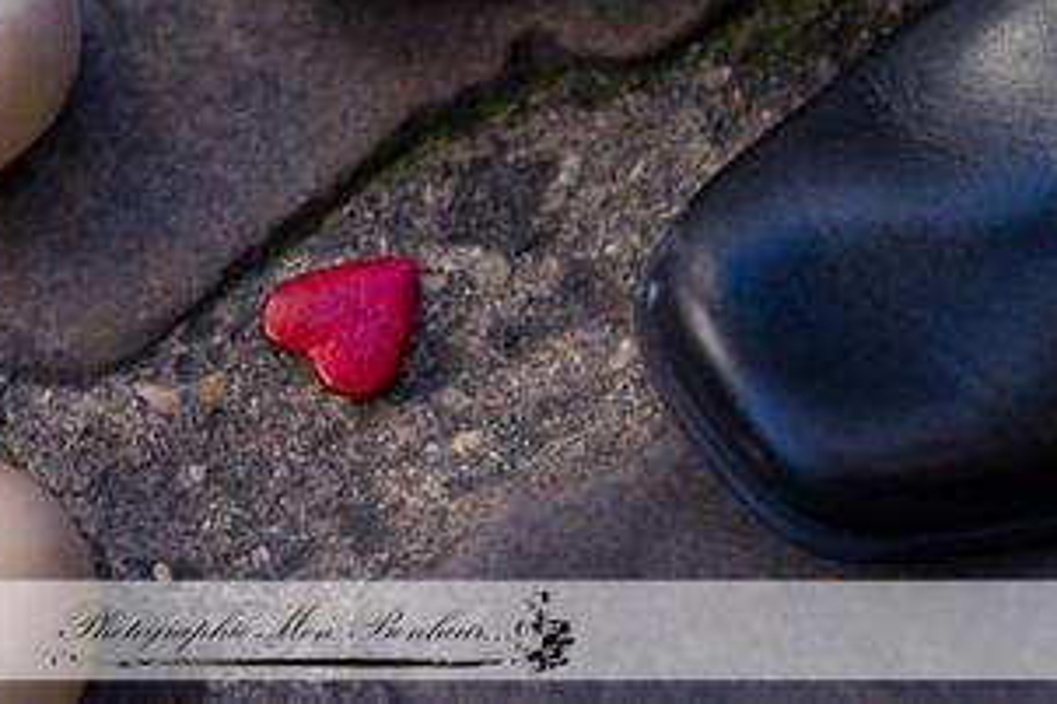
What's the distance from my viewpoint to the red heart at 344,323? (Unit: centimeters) 52.6 cm.
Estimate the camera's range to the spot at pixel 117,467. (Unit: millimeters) 524 mm.
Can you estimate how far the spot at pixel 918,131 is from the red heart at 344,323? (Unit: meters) 0.086 m.
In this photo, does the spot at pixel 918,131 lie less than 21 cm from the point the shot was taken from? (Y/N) N.
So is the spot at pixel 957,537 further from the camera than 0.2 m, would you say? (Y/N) Y.
